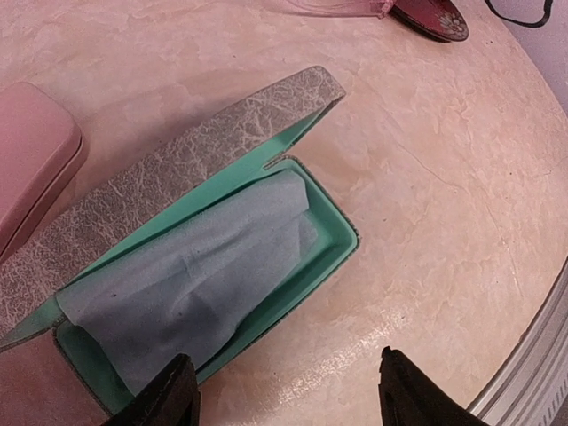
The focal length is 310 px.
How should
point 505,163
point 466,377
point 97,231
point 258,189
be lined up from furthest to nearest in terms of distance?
1. point 505,163
2. point 466,377
3. point 258,189
4. point 97,231

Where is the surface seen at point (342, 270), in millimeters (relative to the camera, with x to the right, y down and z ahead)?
(34, 33, 181)

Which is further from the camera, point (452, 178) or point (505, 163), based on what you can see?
point (505, 163)

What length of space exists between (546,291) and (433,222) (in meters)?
0.180

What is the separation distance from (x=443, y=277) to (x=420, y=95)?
0.160m

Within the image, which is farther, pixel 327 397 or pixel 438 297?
pixel 438 297

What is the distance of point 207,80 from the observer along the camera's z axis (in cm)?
19.3

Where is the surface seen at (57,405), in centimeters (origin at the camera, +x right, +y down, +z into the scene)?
(-12.0, 10.1, 11.3)

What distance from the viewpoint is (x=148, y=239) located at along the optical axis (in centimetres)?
13.1

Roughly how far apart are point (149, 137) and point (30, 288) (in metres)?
0.127

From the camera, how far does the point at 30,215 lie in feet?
0.409

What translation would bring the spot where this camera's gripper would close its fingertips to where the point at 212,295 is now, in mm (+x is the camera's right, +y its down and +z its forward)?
(-37, -11, 54)

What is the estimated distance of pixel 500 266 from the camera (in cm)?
22.4

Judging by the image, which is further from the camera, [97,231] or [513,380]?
[513,380]

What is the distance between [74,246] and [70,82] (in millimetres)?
162

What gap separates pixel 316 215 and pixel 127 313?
0.113 meters

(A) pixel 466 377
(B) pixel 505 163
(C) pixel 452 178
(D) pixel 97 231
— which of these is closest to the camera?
(D) pixel 97 231

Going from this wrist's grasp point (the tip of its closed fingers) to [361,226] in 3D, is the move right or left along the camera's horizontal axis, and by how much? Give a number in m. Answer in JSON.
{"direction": "right", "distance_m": 0.047}

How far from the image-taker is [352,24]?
0.257 metres

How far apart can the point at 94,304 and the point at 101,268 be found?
1.7 centimetres

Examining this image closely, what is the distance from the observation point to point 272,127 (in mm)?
98

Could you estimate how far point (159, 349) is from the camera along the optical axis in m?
0.133

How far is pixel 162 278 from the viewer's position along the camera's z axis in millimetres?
136

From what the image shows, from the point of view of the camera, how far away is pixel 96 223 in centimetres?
7.4

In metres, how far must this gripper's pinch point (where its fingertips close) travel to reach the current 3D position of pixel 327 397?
0.085

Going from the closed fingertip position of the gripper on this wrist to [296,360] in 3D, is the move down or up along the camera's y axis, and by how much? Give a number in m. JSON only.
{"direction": "down", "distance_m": 0.029}

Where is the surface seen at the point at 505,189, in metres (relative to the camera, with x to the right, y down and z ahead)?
(0.216, -0.024, 0.254)
